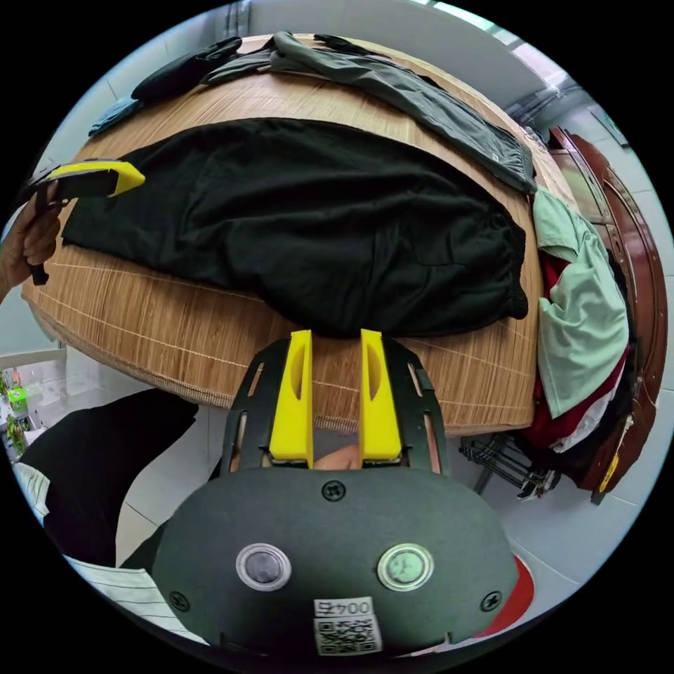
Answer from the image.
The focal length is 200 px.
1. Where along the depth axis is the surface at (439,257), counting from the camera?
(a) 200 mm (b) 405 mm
a
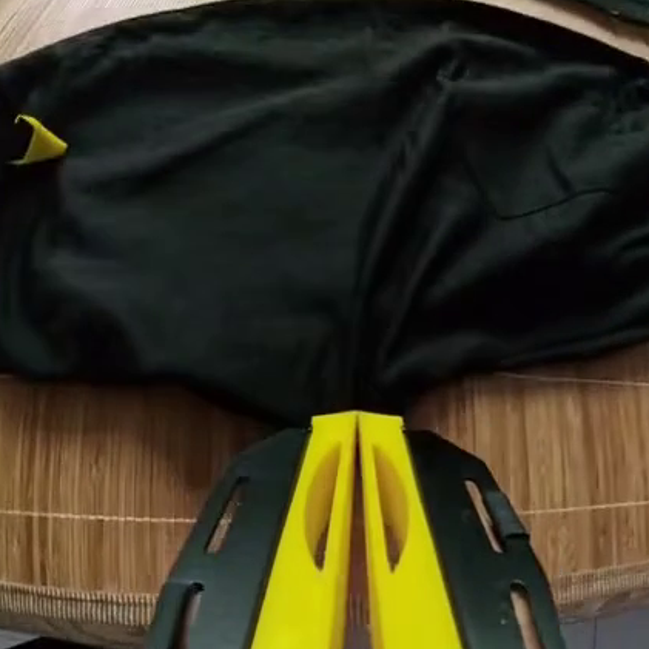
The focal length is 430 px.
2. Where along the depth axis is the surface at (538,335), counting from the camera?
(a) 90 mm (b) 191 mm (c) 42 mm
b
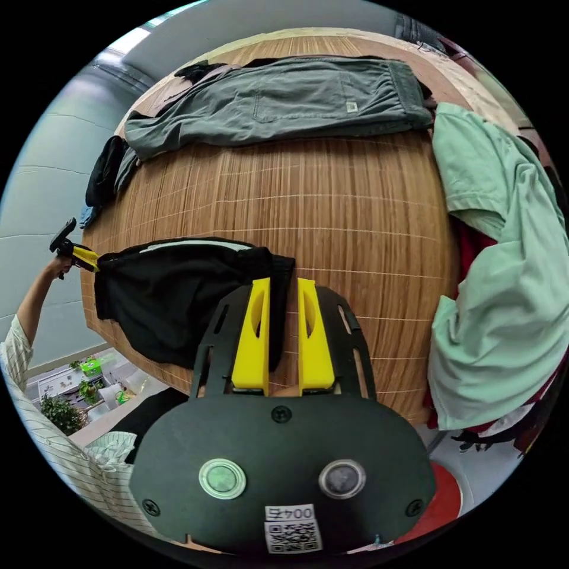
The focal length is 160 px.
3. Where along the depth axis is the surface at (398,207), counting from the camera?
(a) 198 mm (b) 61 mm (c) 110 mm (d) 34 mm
a
